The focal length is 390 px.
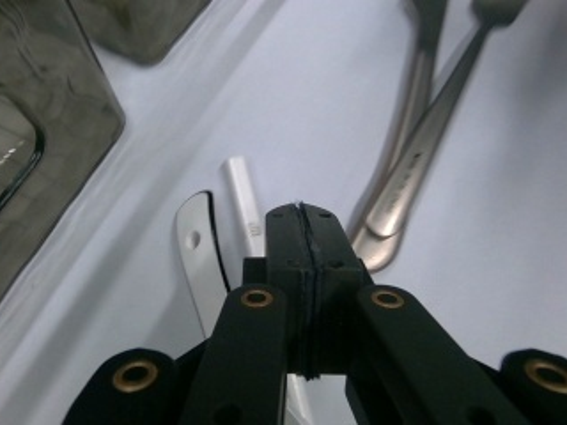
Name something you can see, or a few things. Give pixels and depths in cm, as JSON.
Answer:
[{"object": "fork", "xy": [431, 133], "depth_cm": 16.3}]

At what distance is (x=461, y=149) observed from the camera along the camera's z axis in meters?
0.165

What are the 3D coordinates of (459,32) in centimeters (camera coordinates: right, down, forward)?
(8.4, -8.6, 18.8)

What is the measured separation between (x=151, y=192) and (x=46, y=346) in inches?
2.55

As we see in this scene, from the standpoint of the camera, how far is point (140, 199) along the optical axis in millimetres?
147

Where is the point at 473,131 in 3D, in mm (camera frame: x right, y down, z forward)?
(82, -35, 169)

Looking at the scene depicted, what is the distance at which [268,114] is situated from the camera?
0.165 m

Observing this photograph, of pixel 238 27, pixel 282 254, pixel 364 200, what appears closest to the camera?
pixel 282 254

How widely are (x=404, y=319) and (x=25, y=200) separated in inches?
4.64

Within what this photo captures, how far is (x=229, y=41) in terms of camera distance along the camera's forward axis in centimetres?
17.8

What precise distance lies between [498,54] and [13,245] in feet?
0.714

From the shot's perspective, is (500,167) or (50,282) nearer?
(50,282)

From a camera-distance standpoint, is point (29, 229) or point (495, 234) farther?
point (495, 234)

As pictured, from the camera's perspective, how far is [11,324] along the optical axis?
5.02 inches

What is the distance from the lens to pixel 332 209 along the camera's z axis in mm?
152

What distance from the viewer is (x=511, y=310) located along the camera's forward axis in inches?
5.63

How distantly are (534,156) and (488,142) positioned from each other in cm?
2.0

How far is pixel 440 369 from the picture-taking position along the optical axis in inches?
2.06
